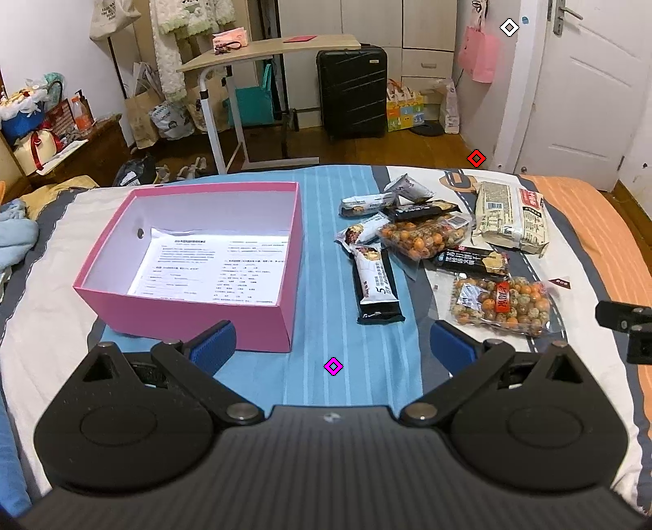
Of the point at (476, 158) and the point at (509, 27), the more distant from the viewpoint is the point at (476, 158).
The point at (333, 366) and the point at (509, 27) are 58 inches apart.
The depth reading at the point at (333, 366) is 14 inches.
